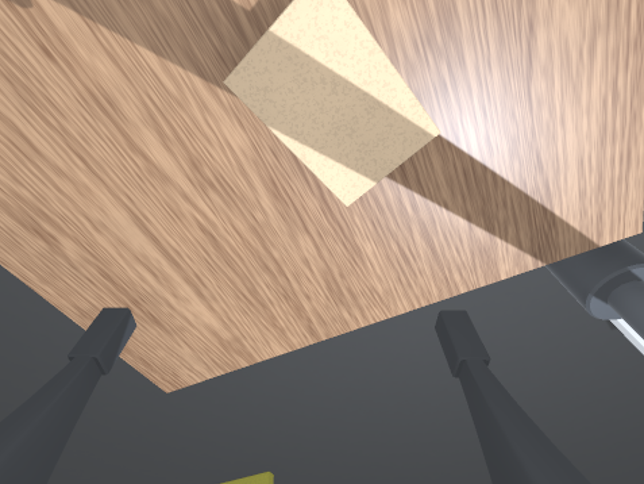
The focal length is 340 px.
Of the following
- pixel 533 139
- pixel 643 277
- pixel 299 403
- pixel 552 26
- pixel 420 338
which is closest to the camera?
pixel 552 26

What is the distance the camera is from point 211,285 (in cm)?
40.7

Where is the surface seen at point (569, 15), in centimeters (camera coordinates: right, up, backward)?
(19.1, 17.5, -26.3)

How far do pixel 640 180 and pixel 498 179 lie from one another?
0.475 feet

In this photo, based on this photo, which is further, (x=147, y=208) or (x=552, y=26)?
(x=147, y=208)

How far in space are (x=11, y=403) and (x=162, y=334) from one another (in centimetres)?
242.1

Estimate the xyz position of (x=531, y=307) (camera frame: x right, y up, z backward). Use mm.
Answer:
(1022, -321, -1664)

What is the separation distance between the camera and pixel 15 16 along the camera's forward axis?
0.25 metres

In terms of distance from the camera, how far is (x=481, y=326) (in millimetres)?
1732

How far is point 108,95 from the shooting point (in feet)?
0.94

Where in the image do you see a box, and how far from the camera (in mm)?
[332,93], 261 mm

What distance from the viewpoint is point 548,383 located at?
2.02 metres

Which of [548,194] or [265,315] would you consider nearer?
[548,194]

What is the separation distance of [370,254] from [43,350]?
211.1 cm

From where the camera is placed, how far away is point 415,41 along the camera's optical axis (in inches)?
10.61

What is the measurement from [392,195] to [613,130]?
20.7cm

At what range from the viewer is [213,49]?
0.27 metres

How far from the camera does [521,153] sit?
12.76 inches
